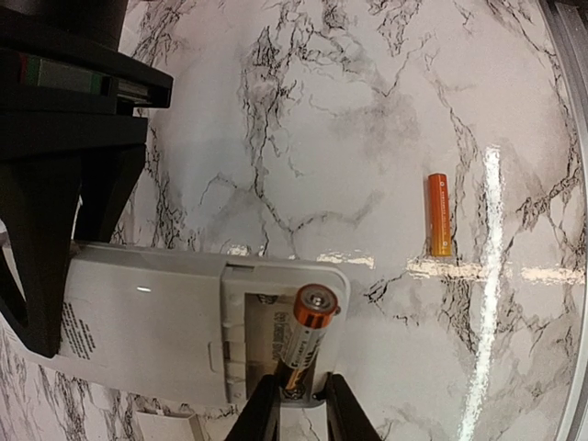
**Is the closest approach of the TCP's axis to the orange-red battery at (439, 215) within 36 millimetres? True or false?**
false

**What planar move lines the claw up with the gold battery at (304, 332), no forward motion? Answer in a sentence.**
0 millimetres right and 34 millimetres up should do it.

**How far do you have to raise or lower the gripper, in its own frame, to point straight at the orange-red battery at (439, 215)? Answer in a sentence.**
In the tool frame, the vertical correction needed to align with the orange-red battery at (439, 215) is 31 millimetres up.

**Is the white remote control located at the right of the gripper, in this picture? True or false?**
false

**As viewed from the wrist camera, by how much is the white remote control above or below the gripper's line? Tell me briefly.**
30 millimetres up in the tool frame.

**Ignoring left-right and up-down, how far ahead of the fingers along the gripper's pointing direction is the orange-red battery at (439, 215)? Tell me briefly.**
Around 75 millimetres to go.

